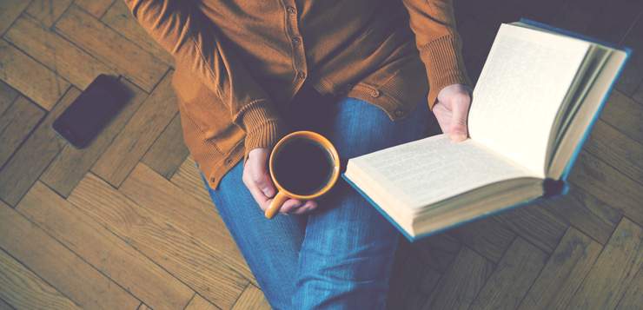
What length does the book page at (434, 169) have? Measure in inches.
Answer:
6.7 inches
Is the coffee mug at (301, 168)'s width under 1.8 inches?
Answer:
no
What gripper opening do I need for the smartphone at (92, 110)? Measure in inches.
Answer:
2.7 inches
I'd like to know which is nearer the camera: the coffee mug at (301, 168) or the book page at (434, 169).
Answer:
the book page
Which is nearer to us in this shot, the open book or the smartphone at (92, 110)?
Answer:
the open book
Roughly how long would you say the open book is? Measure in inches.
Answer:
10.5 inches
